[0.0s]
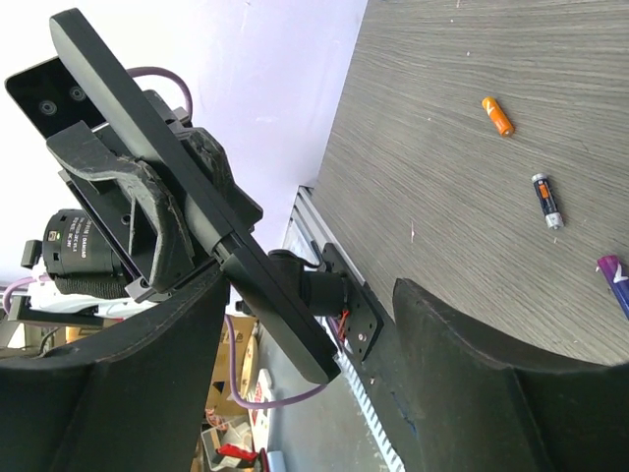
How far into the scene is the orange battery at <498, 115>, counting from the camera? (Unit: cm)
It's 32 centimetres away.

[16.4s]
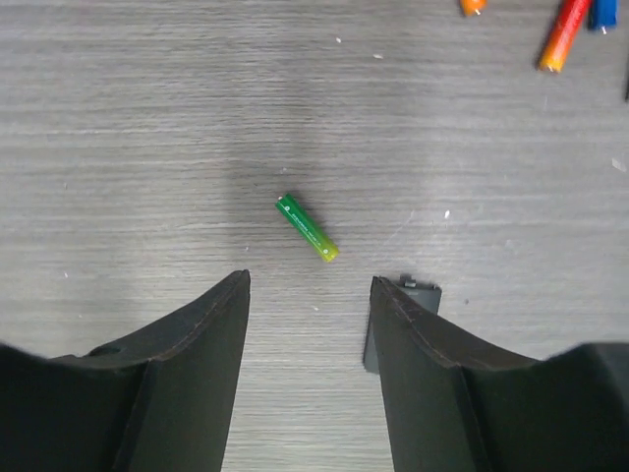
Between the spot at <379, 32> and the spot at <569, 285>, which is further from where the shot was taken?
The spot at <569, 285>.

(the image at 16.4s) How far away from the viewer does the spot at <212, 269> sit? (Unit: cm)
Its depth is about 22 centimetres.

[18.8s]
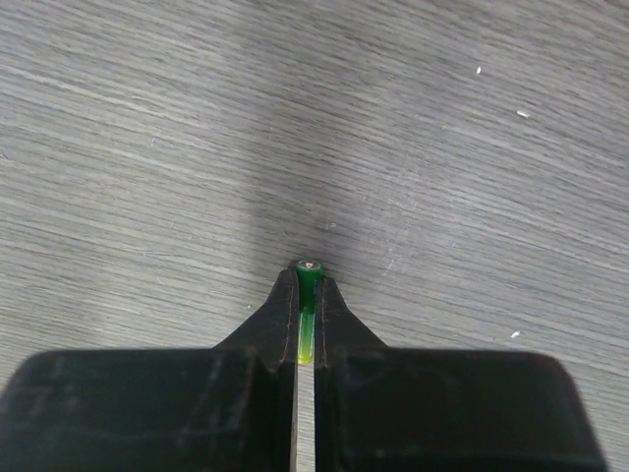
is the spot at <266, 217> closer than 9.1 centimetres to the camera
no

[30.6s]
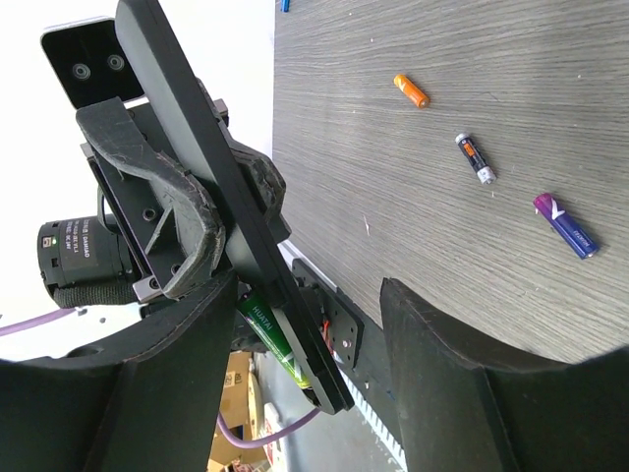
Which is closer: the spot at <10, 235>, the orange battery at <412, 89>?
Should be the orange battery at <412, 89>.

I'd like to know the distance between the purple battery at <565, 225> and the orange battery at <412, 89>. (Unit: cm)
It comes to 17 centimetres.

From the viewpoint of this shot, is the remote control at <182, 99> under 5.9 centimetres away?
no

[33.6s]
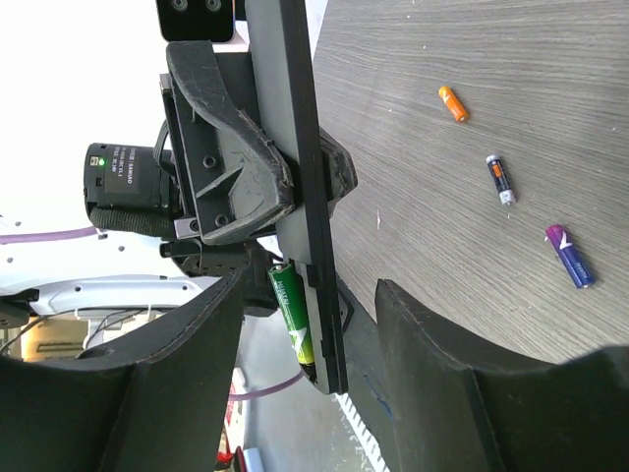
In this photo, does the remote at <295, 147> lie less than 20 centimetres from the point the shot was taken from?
yes

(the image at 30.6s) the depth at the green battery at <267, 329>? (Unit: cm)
Its depth is about 14 centimetres.

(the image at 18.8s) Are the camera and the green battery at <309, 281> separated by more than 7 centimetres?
yes

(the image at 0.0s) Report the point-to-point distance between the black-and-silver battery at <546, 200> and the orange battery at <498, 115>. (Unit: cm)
They're about 9 centimetres apart.

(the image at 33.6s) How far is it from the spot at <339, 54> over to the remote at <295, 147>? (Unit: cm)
I'd say 49 centimetres.

